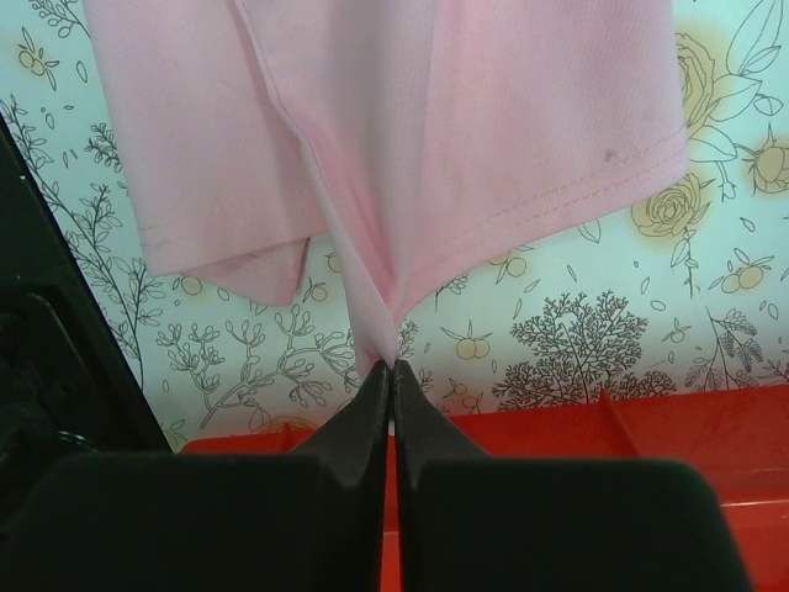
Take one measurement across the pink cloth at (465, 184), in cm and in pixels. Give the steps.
Real size ≈ 19.3 cm
Edges: (128, 184), (668, 184)
Size in pixels = 668 − 128 = 540 px
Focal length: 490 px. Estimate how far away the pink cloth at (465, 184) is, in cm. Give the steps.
Distance from the camera = focal length × real size ÷ size in pixels = 490 × 19.3 ÷ 540 = 17.5 cm
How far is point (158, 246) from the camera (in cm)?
17.8
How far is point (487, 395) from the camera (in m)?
0.230
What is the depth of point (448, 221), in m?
0.182
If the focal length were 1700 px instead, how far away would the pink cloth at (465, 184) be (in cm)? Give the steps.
Distance from the camera = focal length × real size ÷ size in pixels = 1700 × 19.3 ÷ 540 = 60.8 cm
